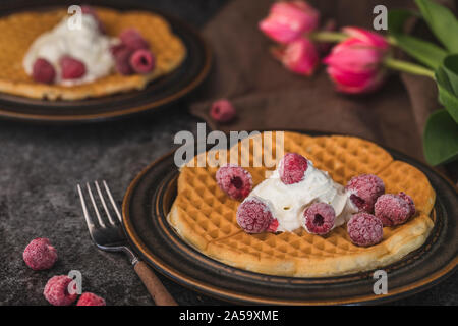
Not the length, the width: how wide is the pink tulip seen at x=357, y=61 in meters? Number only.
0.048
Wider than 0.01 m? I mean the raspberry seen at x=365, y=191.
Yes
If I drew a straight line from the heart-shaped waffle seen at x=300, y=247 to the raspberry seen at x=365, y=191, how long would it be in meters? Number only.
0.058
